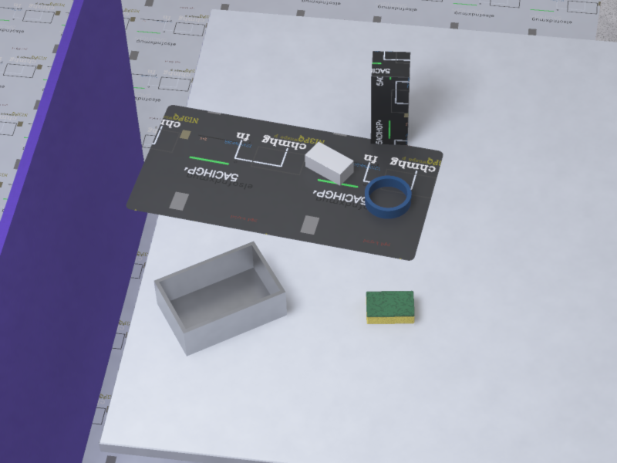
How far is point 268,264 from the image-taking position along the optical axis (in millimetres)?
3242

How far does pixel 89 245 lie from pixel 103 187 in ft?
0.490

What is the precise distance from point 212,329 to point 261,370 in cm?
11.7

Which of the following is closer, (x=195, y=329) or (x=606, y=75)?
(x=195, y=329)

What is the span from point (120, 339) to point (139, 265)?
0.726ft

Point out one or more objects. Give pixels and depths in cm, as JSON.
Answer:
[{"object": "bin", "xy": [220, 298], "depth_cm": 327.9}]

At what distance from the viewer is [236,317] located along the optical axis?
3.184m

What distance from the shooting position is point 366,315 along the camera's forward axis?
3215 mm

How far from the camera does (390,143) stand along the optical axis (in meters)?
3.519

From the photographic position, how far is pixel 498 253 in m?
3.336

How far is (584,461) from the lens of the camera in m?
3.034

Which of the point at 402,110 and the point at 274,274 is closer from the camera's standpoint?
the point at 274,274

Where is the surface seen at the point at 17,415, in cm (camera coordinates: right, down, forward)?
(-55.0, 34.8, 329.4)

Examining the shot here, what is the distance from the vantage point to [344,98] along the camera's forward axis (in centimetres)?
360.9

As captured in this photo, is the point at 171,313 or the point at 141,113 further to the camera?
the point at 141,113

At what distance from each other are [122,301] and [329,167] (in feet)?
2.932

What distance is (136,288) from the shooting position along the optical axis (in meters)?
4.183

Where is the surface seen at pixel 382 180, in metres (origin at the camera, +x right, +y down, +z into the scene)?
(0.147, -0.100, 3.436)
